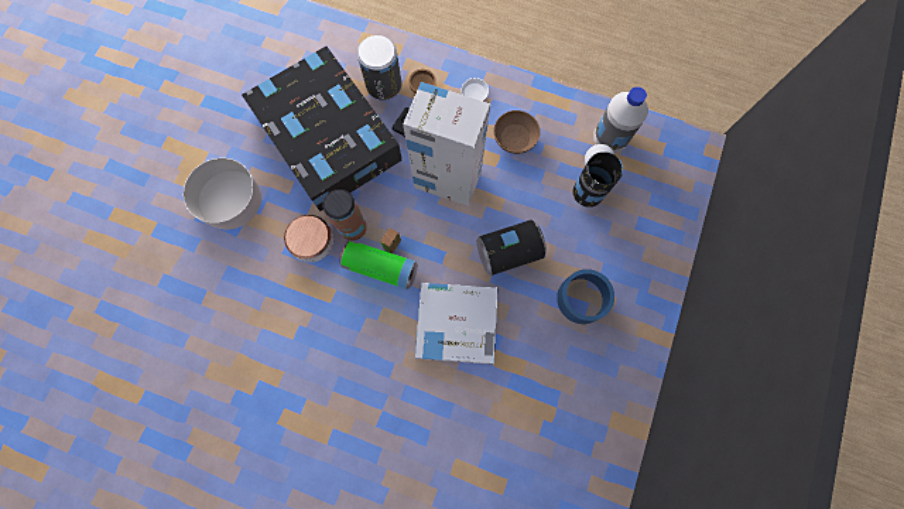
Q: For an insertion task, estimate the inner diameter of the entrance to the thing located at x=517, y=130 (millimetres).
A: 87 mm
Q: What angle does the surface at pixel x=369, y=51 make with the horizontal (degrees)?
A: 0°
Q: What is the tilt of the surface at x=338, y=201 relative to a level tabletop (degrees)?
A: 0°
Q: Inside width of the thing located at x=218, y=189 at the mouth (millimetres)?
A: 125 mm
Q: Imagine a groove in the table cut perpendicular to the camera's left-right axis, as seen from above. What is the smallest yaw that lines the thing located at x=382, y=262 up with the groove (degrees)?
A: 72°
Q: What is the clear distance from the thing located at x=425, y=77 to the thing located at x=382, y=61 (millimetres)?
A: 15 mm
